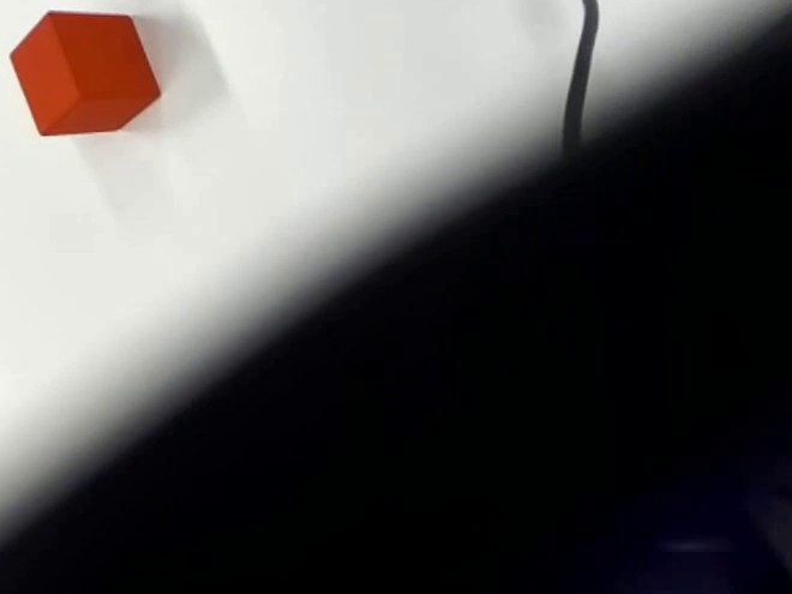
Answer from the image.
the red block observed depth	46.7 centimetres
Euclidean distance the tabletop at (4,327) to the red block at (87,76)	30.3 centimetres
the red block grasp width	7.4 centimetres
